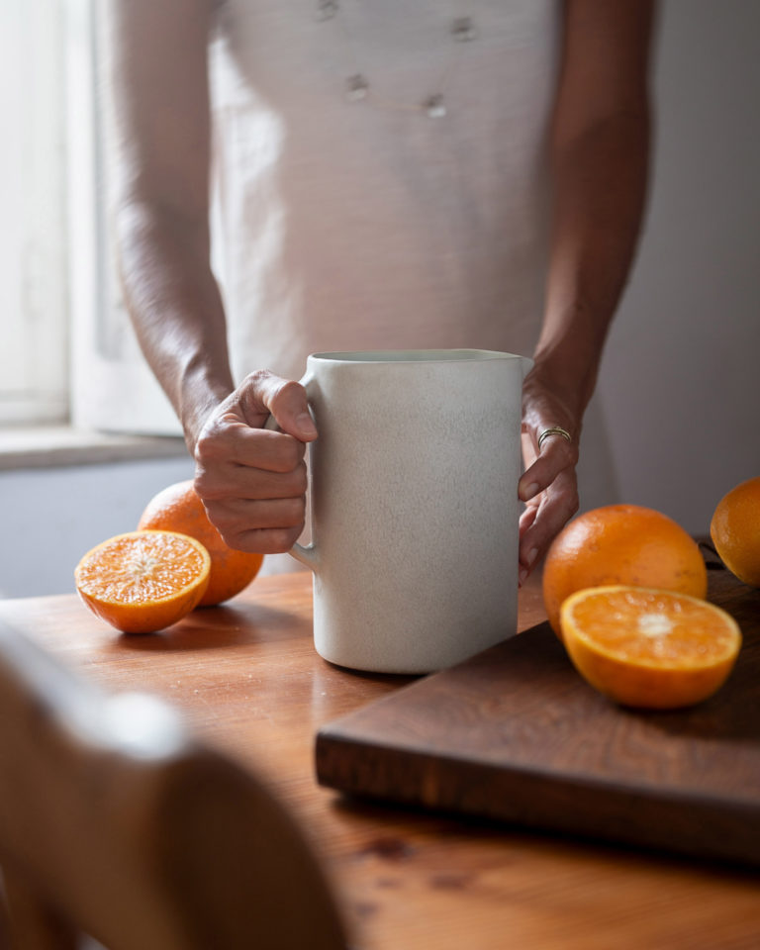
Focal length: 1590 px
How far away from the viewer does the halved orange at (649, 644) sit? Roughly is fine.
74 centimetres
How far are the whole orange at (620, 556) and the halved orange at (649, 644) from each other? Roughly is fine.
9 centimetres
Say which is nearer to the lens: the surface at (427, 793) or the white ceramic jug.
The surface at (427, 793)
